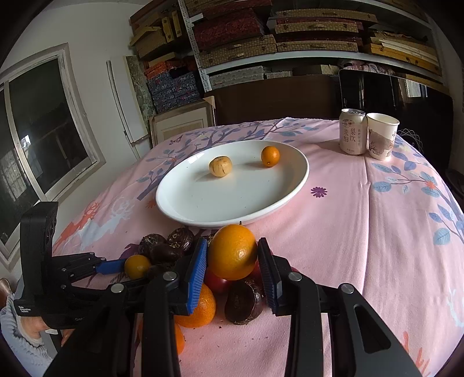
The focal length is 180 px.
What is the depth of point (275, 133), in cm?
46.3
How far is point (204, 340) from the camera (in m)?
0.12
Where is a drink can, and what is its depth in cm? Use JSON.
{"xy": [353, 121], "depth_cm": 26.5}
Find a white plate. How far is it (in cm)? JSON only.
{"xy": [192, 197], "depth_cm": 30.1}
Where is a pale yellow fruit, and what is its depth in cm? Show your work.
Pixel: (221, 165)
Edges: (210, 172), (230, 160)
Span in the image = sqrt((230 - 210)^2 + (172 - 160)^2) = 23 px
True span ≈ 4.1 cm
Distance = focal length * true span / span in the image = 180 * 4.1 / 23 = 32.1 cm
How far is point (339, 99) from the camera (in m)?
0.83
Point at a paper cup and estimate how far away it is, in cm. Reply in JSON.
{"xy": [377, 131], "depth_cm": 23.7}
